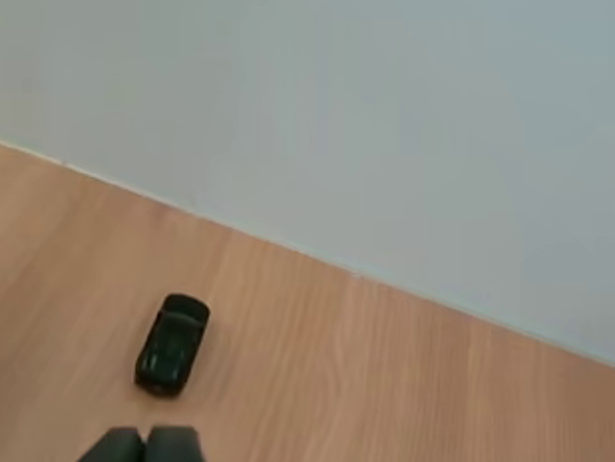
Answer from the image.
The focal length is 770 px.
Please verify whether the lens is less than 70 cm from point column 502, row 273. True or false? true
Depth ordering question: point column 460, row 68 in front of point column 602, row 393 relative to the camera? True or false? true
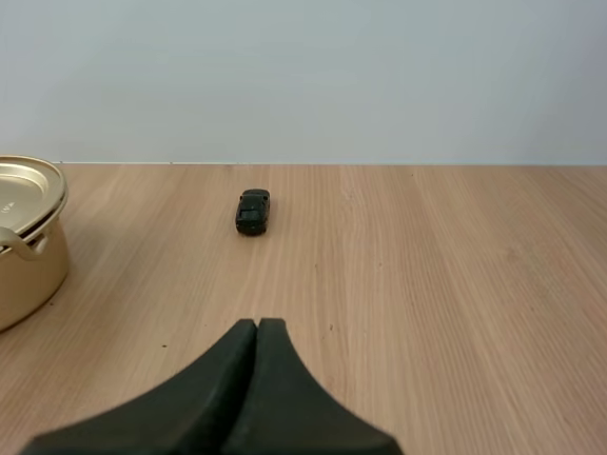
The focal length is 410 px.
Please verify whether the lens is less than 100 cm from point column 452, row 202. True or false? true
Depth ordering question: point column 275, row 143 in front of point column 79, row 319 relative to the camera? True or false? false
